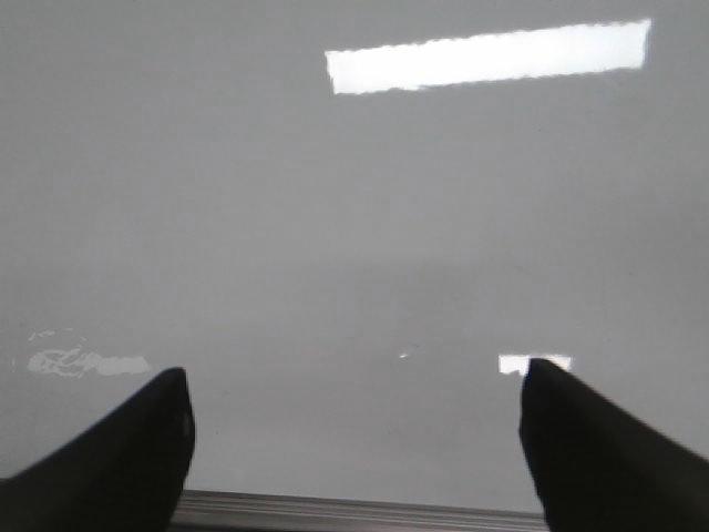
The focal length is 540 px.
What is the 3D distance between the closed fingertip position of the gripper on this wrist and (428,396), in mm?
198

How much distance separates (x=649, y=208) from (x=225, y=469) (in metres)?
0.281

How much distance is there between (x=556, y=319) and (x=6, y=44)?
0.379 m

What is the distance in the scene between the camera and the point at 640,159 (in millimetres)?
297

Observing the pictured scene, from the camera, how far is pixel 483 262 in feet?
0.999

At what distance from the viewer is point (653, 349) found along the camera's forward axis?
29.2 centimetres

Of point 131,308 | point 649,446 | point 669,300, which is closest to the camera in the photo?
point 649,446

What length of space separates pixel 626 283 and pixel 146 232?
0.278 m

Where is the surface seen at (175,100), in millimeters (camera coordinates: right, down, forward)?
(-112, -94, 332)

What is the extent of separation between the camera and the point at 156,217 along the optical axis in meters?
0.332

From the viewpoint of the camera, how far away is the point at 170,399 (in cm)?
10.0

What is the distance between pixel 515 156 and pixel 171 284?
21.5 centimetres

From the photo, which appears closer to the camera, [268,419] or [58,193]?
[268,419]

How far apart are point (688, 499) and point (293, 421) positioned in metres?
0.269

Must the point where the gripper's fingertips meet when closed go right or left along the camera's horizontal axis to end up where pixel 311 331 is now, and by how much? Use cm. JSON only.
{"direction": "left", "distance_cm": 2.8}

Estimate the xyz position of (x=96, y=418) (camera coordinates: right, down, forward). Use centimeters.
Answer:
(-16.0, 10.0, 33.3)

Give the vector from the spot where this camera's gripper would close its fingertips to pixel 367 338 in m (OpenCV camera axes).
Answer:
(0.004, 0.016, 0.194)

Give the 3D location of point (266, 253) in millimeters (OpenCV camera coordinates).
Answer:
(-55, -1, 321)

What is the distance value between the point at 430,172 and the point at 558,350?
12.1 centimetres

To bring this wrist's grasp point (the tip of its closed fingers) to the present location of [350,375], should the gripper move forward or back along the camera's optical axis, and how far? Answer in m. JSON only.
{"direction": "forward", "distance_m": 0.194}

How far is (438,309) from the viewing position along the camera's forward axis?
0.306 m

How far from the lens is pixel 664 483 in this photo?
70mm

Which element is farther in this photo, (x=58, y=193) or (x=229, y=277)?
(x=58, y=193)

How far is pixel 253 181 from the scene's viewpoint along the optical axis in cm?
32.4

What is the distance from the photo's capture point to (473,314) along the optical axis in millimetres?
304

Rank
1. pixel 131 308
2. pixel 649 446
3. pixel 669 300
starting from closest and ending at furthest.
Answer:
pixel 649 446, pixel 669 300, pixel 131 308
